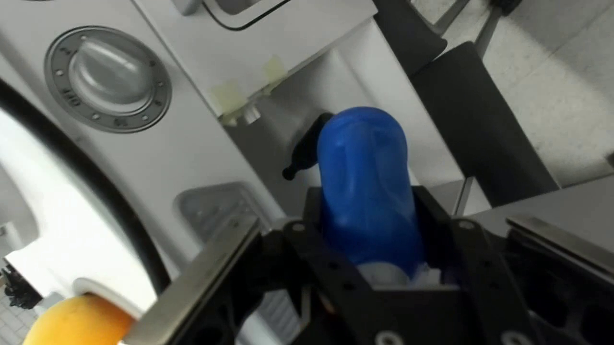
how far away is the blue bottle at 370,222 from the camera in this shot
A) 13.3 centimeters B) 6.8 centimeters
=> A
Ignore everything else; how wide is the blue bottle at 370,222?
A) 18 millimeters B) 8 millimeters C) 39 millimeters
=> C
